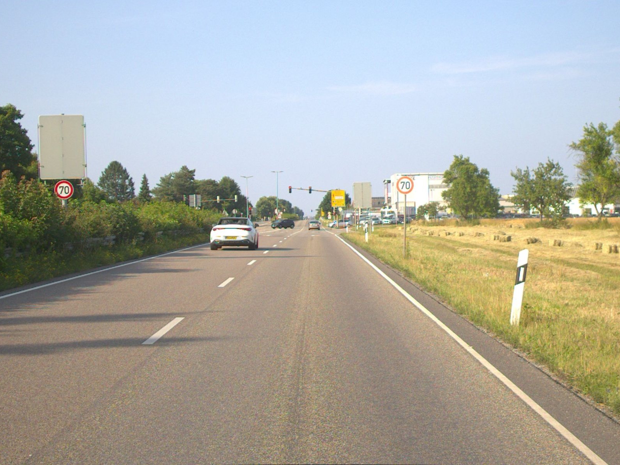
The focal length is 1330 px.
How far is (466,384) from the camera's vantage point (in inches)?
467

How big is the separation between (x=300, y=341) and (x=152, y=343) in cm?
174

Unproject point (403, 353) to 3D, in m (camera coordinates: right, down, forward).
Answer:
(1.02, 1.31, 14.46)

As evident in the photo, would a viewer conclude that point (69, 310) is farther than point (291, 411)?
Yes

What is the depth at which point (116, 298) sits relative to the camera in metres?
23.3

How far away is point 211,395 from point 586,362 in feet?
13.7

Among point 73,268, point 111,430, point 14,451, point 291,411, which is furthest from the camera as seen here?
point 73,268

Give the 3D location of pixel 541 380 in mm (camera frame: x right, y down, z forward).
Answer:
(2117, 1344, 12127)

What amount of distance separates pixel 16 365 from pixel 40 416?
336cm

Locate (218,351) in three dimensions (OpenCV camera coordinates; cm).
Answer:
(-100, 129, 1451)

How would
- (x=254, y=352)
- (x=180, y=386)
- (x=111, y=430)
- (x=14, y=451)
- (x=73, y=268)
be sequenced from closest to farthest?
(x=14, y=451)
(x=111, y=430)
(x=180, y=386)
(x=254, y=352)
(x=73, y=268)

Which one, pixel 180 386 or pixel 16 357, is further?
pixel 16 357

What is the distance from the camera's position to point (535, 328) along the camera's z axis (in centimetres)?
1739

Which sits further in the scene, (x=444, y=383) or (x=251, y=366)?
(x=251, y=366)

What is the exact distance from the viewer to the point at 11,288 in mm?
25710

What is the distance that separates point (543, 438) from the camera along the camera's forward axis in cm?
901

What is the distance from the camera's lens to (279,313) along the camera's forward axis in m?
19.8

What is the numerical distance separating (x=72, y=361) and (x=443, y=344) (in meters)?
4.38

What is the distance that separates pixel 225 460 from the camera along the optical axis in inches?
324

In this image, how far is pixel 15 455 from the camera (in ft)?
27.4

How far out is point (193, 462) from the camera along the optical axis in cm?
810

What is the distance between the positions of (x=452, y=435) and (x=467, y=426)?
47 centimetres

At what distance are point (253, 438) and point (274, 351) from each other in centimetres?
569
